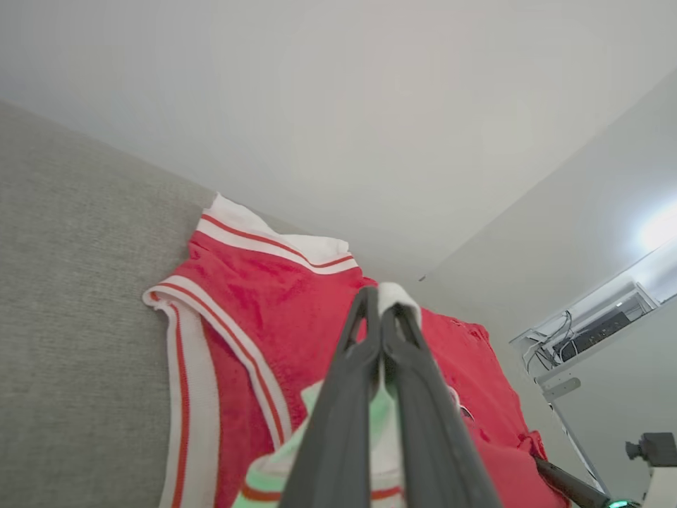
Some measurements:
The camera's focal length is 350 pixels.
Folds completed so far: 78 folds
1. I'm trying to figure out how much farther back the pale wall at [353, 106] is than the point at [212, 68]. Any idea (millimeters)? Just the number.
75
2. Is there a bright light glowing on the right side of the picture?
Yes, there is.
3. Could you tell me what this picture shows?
Red fabric with white, red-striped edges lies on a grey surface beside a pale wall, with dark gripper fingers in the foreground.
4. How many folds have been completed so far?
So far, 78 folds have been completed.
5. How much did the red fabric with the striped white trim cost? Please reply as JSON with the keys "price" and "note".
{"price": null, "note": "The photo can't tell what the fabric cost."}
